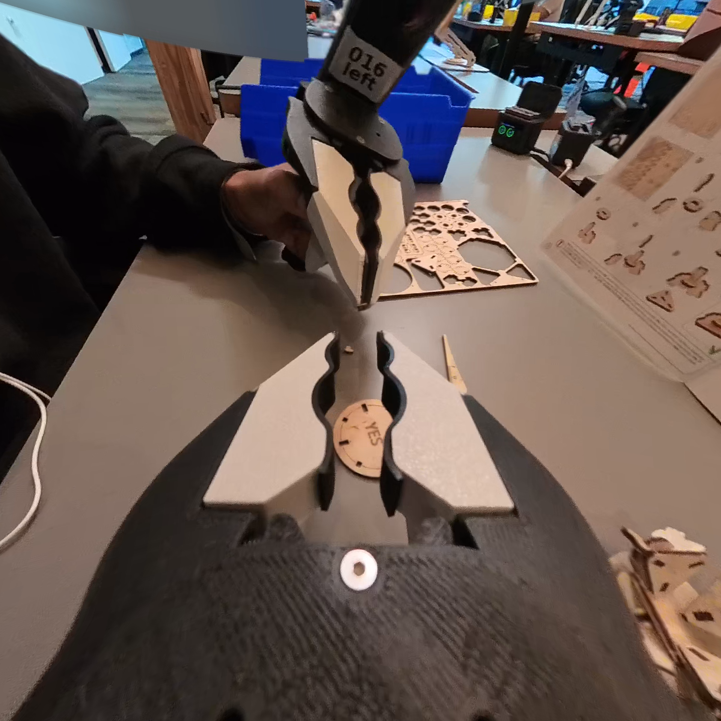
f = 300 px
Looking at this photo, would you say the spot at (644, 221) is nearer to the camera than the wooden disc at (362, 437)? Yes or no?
No.
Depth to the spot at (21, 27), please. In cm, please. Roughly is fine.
Roughly 257 cm.
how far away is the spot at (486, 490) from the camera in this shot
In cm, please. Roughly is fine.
Its depth is about 7 cm.
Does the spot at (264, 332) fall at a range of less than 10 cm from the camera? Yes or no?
No.
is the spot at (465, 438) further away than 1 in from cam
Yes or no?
Yes.
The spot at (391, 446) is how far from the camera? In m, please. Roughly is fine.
Somewhere near 0.08 m.
